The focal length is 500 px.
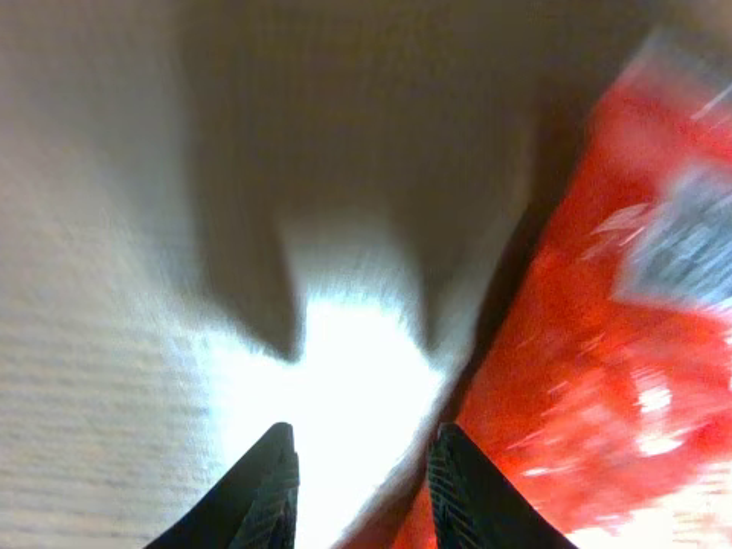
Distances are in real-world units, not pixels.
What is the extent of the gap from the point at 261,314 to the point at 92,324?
3.5cm

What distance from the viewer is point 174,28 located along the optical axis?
81mm

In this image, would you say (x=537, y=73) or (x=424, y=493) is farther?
(x=424, y=493)

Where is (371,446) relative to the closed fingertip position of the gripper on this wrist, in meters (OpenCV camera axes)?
(0.003, 0.007, 0.022)

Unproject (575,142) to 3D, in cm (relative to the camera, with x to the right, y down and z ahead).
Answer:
(3.9, -2.4, 9.2)

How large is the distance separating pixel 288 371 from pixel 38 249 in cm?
5.5

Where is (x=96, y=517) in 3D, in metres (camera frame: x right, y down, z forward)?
(-0.067, 0.061, 0.121)

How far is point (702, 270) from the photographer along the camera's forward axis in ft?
0.28

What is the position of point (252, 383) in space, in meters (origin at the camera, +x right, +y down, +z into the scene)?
(-0.025, 0.024, 0.108)

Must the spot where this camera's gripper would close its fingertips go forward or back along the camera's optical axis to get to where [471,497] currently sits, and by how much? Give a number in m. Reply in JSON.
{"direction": "back", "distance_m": 0.031}

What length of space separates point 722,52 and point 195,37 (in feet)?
0.30

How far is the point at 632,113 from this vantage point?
0.272ft

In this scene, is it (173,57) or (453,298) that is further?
(453,298)

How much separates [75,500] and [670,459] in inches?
5.32

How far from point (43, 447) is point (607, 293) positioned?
0.12 m

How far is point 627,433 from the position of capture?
9.7 cm

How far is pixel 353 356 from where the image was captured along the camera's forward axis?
0.11 metres

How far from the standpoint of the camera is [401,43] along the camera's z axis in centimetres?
8.4

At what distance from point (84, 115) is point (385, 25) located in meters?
0.05

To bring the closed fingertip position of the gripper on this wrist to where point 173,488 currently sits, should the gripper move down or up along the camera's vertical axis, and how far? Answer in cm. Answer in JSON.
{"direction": "down", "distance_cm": 1.8}

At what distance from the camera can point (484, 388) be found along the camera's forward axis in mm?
107

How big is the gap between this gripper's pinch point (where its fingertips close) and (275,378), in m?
0.03

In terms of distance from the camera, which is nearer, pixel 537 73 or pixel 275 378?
pixel 537 73

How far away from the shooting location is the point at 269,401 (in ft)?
0.36

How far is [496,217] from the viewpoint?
0.318 feet
